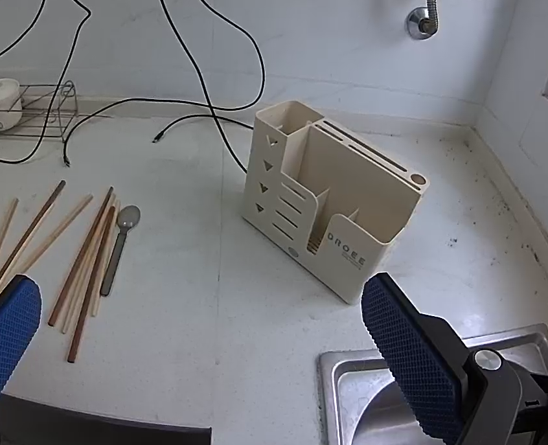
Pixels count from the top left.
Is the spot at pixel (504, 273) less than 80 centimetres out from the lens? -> yes
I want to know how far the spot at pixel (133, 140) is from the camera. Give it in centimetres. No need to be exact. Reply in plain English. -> Along the camera's viewing axis, the spot at pixel (133, 140) is 66 centimetres out.
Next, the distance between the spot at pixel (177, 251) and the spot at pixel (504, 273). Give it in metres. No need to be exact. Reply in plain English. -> Going straight from the spot at pixel (177, 251) to the spot at pixel (504, 273) covers 0.51 metres.
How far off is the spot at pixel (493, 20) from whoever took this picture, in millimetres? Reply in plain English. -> Measured from the camera, the spot at pixel (493, 20) is 630 millimetres away.
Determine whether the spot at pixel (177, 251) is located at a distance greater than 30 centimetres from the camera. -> yes
